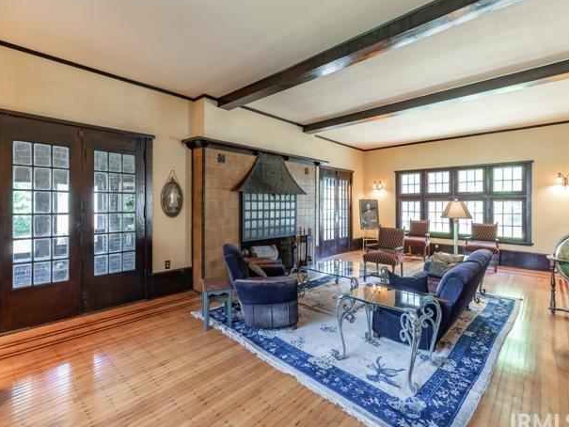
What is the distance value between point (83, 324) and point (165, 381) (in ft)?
5.87

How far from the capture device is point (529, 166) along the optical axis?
642 centimetres

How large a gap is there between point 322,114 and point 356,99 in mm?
973

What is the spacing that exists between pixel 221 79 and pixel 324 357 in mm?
3807

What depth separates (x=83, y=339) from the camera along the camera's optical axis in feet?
10.2

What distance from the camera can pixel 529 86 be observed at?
3899 mm

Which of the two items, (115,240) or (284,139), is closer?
(115,240)

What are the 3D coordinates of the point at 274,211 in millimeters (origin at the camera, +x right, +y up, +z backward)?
(-212, 47, -5710)

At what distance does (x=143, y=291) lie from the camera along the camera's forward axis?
4.24 m

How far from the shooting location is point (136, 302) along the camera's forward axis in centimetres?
416

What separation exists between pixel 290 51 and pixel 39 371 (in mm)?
4114

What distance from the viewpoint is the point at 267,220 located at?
5.59m

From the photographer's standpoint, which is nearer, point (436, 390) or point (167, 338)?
point (436, 390)

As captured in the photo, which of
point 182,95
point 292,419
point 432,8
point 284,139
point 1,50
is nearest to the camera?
point 292,419

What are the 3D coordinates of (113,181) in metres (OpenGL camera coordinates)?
(-2.40, 0.45, -3.94)

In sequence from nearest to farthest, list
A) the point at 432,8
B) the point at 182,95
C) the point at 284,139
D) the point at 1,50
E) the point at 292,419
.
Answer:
the point at 292,419, the point at 432,8, the point at 1,50, the point at 182,95, the point at 284,139

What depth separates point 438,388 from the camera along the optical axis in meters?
2.25

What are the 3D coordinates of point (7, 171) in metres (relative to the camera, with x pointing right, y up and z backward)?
(-3.10, 0.47, -3.13)

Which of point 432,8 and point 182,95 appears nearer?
point 432,8

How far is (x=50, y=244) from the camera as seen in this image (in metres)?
3.43

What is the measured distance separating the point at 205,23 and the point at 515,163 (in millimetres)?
7194

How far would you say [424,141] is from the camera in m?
7.85

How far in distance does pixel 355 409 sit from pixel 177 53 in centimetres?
404
